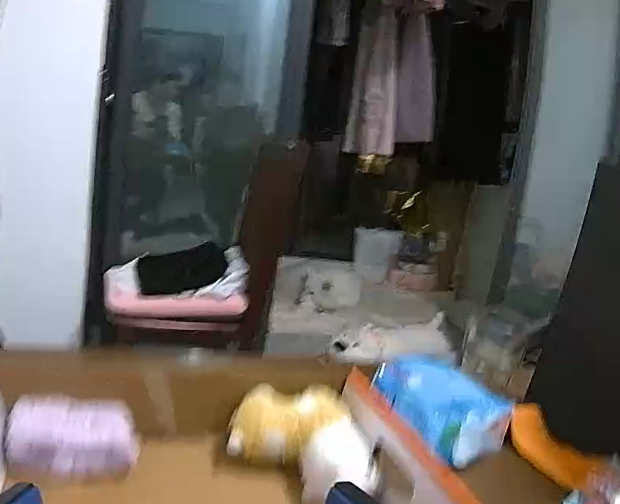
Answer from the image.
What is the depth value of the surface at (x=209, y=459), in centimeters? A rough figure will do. 45 centimeters
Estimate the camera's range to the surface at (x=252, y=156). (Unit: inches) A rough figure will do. 80 inches
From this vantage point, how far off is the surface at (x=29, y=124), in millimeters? 1605 millimeters
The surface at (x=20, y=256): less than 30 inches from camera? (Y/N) N
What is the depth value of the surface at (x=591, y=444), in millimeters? 567 millimeters
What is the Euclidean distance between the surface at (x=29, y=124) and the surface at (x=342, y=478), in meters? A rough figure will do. 1.58 meters
